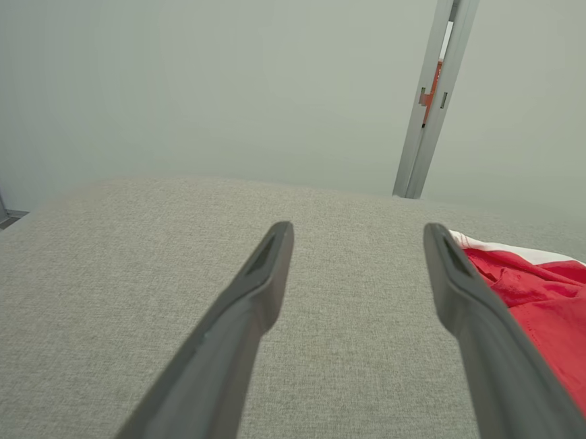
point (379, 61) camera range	663 mm
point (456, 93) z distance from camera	671 mm
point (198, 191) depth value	445 mm
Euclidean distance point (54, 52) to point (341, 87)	593 mm
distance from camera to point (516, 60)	622 mm
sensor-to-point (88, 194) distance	439 mm
